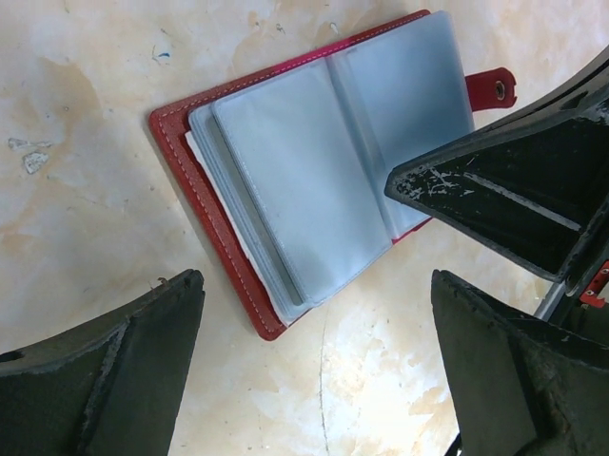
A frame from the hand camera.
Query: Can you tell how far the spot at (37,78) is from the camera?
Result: 5 inches.
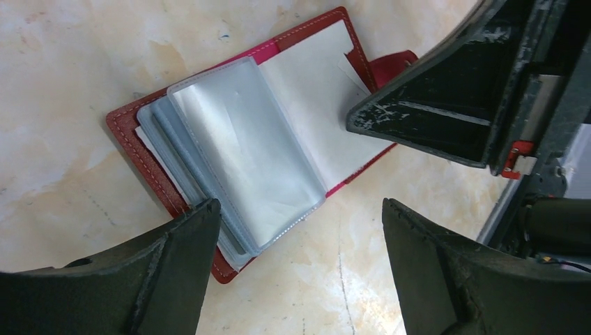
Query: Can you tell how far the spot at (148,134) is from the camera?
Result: 6 inches.
